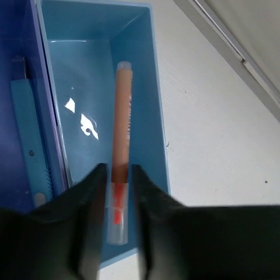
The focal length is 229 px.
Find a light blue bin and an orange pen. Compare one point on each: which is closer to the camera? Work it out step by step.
Light blue bin: pixel (137, 59), depth: about 17.4 cm
Orange pen: pixel (123, 117), depth: about 15.0 cm
Comparison: 15.0 < 17.4
Closer: orange pen
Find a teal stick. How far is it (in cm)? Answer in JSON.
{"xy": [29, 146], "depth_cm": 18.0}
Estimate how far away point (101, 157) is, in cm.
21.6
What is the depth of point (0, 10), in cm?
12.5
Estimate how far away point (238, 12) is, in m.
0.275
